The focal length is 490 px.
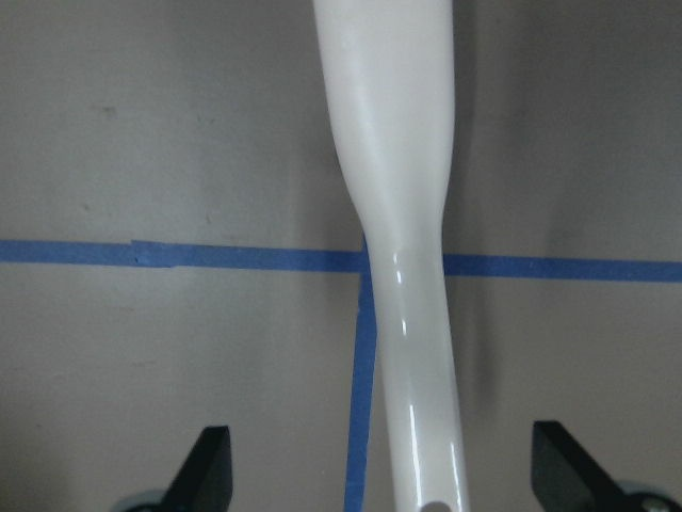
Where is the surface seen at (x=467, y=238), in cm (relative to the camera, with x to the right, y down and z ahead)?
(5.2, -0.6, 21.3)

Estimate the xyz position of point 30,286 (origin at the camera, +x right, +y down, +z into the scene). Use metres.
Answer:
(-0.135, 0.014, 0.209)

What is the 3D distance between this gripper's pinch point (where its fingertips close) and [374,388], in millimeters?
74

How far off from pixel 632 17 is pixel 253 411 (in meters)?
0.231

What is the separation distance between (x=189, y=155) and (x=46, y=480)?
7.01 inches

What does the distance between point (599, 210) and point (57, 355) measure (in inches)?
9.74

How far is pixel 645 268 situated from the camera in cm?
22.2

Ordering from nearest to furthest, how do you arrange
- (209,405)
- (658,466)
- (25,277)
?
(25,277)
(209,405)
(658,466)

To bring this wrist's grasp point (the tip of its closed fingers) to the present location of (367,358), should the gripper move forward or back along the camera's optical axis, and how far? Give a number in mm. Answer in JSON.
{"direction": "forward", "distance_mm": 69}

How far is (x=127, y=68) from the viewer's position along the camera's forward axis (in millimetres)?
184

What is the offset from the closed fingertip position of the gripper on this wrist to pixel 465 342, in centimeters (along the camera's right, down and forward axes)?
(4.4, -1.8, 6.9)

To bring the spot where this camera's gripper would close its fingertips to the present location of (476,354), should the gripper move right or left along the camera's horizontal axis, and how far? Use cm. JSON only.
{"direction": "right", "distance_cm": 5.0}

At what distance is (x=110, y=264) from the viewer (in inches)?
8.17

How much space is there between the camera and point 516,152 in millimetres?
203

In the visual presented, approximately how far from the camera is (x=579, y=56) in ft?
0.630

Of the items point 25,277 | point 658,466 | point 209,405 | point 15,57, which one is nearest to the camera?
point 15,57

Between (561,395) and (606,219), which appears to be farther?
(561,395)

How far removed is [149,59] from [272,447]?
181 millimetres

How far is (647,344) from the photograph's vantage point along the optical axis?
0.235m

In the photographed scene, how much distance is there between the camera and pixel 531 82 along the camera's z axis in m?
0.194

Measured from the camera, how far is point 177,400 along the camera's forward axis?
0.230m

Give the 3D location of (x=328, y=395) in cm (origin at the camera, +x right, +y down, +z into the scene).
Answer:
(-0.9, 6.7, 23.3)

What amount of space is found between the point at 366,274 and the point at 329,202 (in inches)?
1.41

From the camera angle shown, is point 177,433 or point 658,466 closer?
point 177,433

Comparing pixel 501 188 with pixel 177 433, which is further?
pixel 177 433

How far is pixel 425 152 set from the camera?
5.62 inches

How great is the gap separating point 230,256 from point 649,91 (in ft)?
0.605
